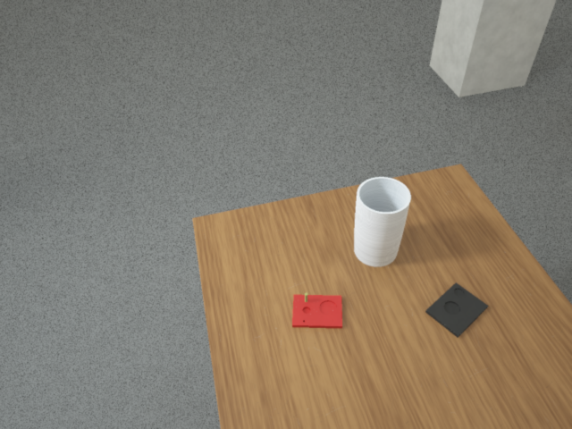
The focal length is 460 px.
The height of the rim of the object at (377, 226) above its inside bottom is 17.7 centimeters.
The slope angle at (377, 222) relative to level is 90°.
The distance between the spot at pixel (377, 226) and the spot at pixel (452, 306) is 23.7 centimeters.
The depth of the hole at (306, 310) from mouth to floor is 0.6 centimeters.
